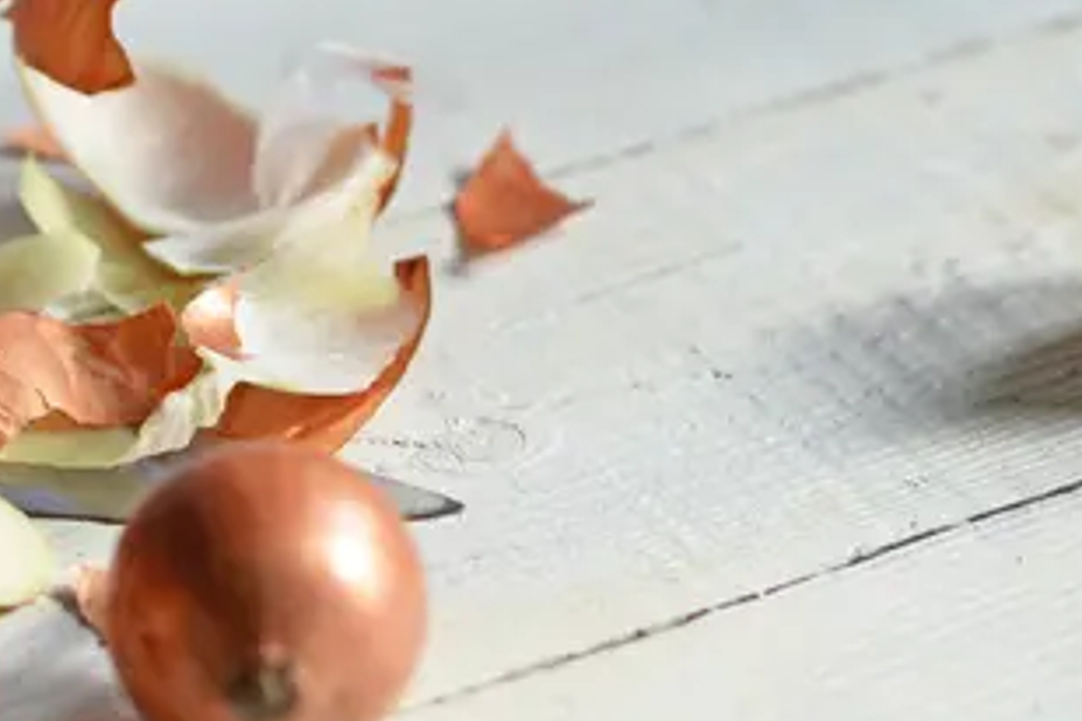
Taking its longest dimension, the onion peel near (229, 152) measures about 7.7 centimetres.
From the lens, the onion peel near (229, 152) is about 108.9 centimetres away.
